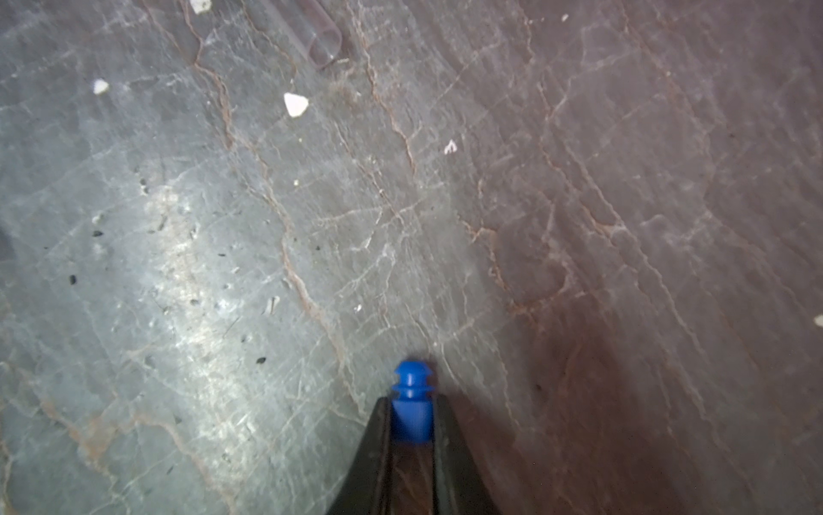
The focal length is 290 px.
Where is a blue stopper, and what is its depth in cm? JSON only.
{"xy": [413, 415], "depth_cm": 8.8}
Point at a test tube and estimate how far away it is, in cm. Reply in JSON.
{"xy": [310, 27], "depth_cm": 11.1}
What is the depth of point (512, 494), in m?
0.102
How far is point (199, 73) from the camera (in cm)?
10.3
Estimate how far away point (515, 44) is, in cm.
12.2
